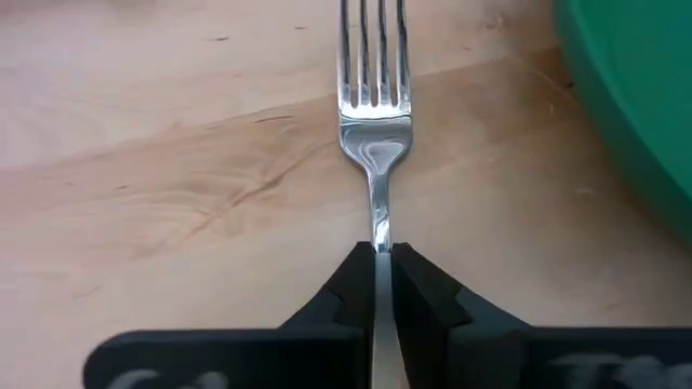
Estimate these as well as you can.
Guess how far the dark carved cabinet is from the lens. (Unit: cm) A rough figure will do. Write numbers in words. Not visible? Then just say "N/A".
N/A
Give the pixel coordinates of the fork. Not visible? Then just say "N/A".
(375, 108)
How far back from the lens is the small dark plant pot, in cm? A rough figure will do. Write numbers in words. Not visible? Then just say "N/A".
N/A
